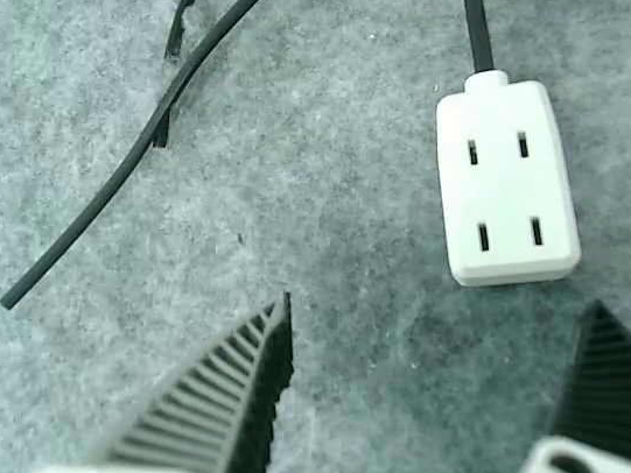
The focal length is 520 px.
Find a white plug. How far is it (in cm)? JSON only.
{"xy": [510, 223], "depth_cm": 12.7}
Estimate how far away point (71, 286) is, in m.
0.178
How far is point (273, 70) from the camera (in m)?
0.177
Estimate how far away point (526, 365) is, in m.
0.138
